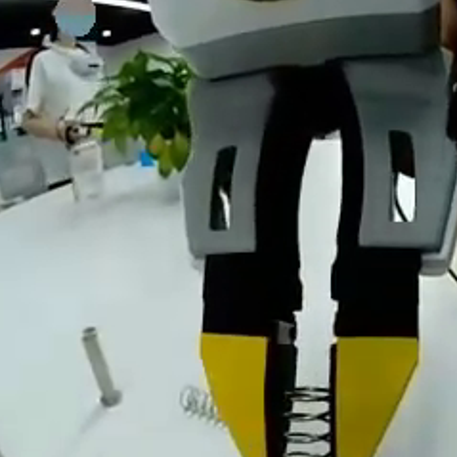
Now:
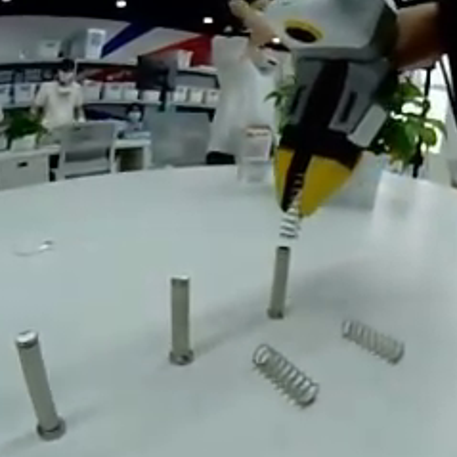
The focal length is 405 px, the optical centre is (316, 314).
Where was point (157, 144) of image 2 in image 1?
[5, 175]
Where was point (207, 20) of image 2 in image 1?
[34, 31]
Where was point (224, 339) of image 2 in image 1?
[60, 456]
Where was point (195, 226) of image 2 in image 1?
[28, 286]
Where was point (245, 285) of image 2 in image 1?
[76, 363]
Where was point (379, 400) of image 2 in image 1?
out of view
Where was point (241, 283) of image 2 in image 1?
[72, 361]
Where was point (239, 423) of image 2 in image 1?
out of view
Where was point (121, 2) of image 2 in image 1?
out of view
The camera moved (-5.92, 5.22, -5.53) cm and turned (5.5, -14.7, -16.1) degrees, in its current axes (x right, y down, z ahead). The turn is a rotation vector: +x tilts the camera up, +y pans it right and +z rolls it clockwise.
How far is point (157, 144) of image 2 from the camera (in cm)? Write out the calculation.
Match in image 1: (5, 175)
Lens distortion: too large to triangulate
Depth ≈ 252.3 cm
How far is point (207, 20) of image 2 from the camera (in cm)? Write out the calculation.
Match in image 1: (34, 31)
Lens distortion: too large to triangulate
Depth ≈ 459.5 cm
